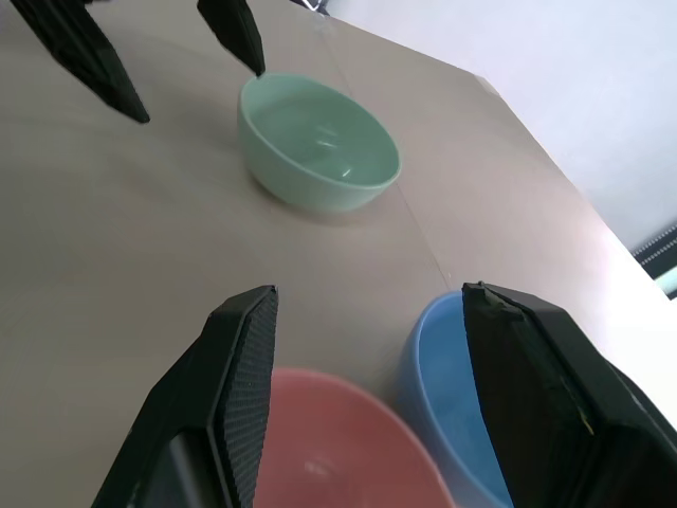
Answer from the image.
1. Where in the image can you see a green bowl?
(316, 143)
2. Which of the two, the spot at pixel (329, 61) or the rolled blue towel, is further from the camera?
Not in this picture
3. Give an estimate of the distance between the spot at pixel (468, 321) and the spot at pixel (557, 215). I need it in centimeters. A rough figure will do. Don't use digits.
Fifty-five centimetres
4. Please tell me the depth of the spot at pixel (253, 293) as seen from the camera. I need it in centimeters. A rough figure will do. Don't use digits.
Nine centimetres
